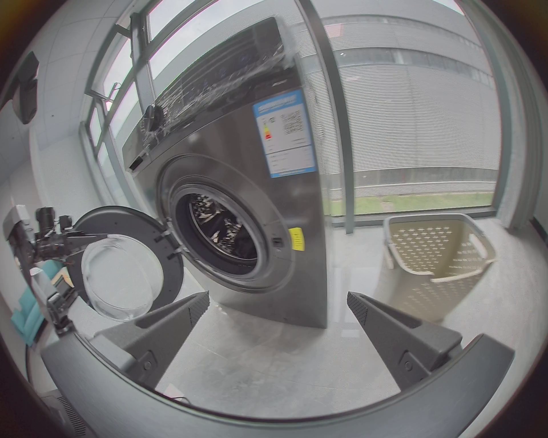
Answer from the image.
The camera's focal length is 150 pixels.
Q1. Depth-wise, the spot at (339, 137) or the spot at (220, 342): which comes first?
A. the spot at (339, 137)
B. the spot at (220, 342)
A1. B

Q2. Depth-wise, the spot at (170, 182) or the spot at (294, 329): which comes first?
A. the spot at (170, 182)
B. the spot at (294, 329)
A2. A

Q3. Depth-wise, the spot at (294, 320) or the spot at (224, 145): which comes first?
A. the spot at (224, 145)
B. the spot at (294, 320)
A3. A

